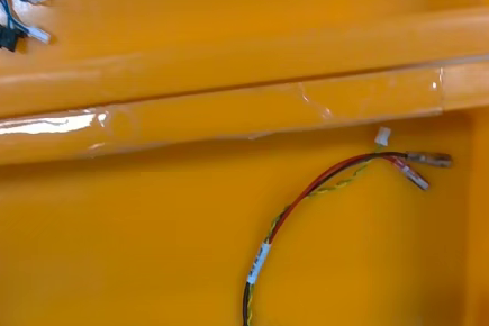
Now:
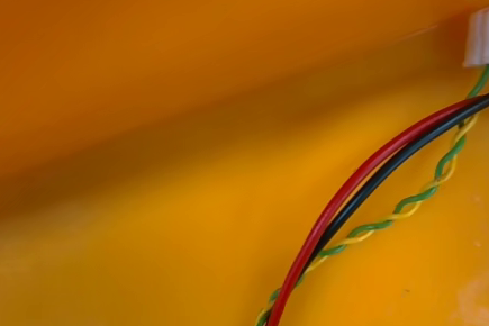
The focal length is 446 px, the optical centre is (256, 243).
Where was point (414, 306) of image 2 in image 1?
[338, 224]
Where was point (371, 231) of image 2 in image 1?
[327, 191]
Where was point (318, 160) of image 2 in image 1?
[313, 160]
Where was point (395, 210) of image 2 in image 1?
[337, 185]
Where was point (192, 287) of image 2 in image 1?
[255, 200]
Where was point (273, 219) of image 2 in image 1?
[292, 179]
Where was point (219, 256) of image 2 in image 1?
[268, 190]
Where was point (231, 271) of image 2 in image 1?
[271, 196]
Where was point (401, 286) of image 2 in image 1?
[335, 215]
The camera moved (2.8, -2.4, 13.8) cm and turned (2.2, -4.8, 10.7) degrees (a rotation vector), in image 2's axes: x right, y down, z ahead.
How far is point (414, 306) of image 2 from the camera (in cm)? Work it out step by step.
Same point in image 1: (338, 224)
Lens distortion: small
Corrected for the turn = (338, 224) rotated by (-2.2, 4.8, -10.7) degrees = (373, 222)
Shift in y = 222 − 306 = -84 px
Pixels from centre = 222 − 243 = -21 px
Depth = (focal length × move down − pixels from centre × move ahead) ÷ shift = (446 × (-2.4) − (-21) × 13.8) ÷ (-84) = (-1070.4 − (-289.8)) ÷ (-84) = -780.6 ÷ (-84) = 9.3 cm
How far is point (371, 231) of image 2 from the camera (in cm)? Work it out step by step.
Same point in image 1: (327, 191)
Lens distortion: small
Corrected for the turn = (327, 191) rotated by (-2.2, 4.8, -10.7) degrees = (356, 192)
Shift in y = 192 − 231 = -39 px
Pixels from centre = 192 − 243 = -51 px
Depth = (focal length × move down − pixels from centre × move ahead) ÷ shift = (446 × (-2.4) − (-51) × 13.8) ÷ (-39) = (-1070.4 − (-703.8)) ÷ (-39) = -366.6 ÷ (-39) = 9.4 cm
